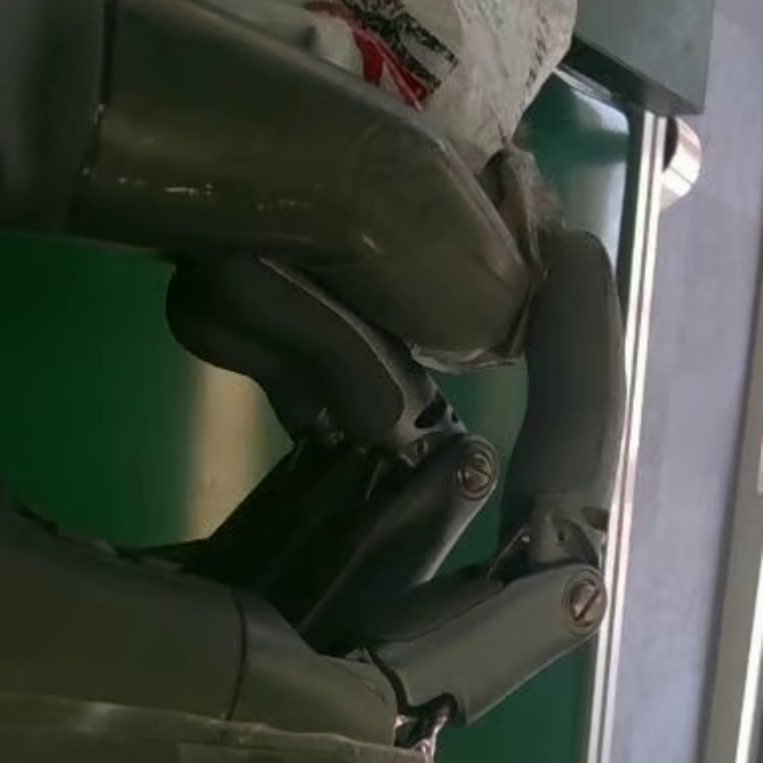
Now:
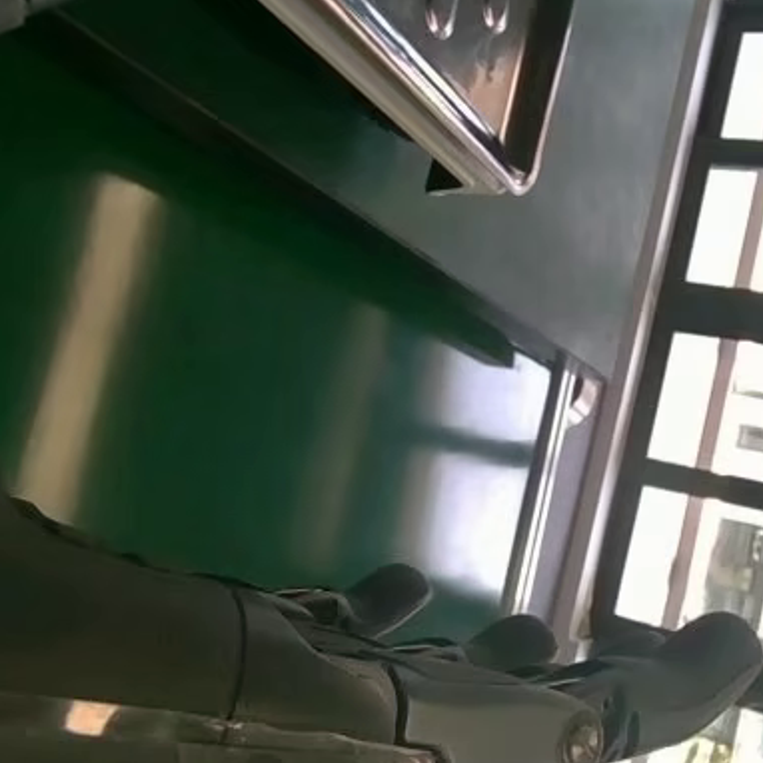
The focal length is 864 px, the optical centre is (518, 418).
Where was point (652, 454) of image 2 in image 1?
out of view
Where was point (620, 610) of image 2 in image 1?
out of view
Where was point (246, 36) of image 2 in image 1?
out of view
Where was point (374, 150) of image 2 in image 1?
out of view
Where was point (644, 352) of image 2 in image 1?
out of view
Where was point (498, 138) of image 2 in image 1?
out of view
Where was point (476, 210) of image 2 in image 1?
out of view
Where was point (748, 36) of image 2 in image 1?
out of view
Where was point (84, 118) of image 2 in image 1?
out of view
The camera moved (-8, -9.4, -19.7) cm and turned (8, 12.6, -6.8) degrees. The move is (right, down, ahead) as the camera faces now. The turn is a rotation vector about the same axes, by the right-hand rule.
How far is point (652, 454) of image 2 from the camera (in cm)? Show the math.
Same point in image 1: out of view, so can't triangulate
Depth by eye ≈ 320.1 cm
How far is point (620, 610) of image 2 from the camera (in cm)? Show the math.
Same point in image 1: out of view, so can't triangulate
Depth by eye ≈ 310.2 cm
